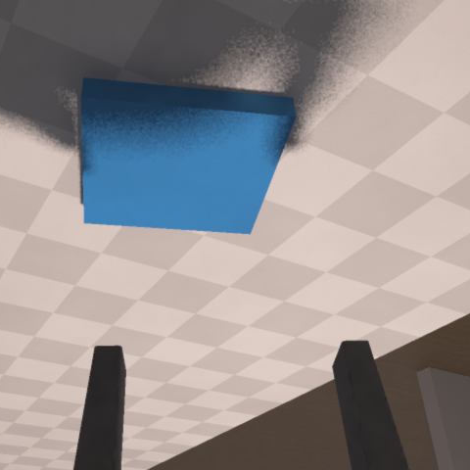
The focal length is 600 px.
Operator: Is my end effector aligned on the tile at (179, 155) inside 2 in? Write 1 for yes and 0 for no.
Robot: 1
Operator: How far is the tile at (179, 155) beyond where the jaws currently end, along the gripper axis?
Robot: 50 mm
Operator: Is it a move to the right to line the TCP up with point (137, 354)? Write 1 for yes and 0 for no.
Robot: 0
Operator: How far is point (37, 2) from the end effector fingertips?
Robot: 85 mm
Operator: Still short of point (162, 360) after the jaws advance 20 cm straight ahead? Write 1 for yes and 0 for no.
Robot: 0
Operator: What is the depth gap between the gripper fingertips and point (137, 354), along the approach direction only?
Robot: 71 mm
